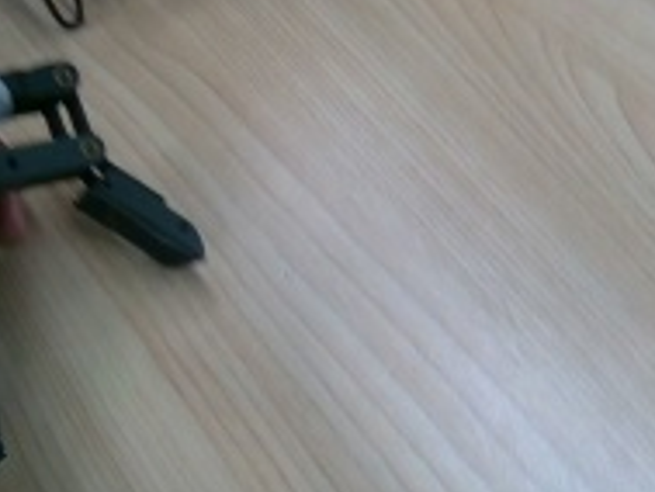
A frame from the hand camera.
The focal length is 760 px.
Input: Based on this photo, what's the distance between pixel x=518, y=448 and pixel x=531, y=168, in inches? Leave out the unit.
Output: 3.6
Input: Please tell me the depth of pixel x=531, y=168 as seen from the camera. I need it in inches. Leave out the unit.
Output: 9.9
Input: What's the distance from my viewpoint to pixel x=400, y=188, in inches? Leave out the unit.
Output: 10.0
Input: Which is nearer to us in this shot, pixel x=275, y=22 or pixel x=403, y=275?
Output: pixel x=403, y=275
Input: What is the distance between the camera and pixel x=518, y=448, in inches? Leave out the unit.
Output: 8.2
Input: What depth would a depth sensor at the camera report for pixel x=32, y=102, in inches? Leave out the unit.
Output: 8.5
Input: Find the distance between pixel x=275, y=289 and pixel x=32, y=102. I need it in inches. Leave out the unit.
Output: 3.6
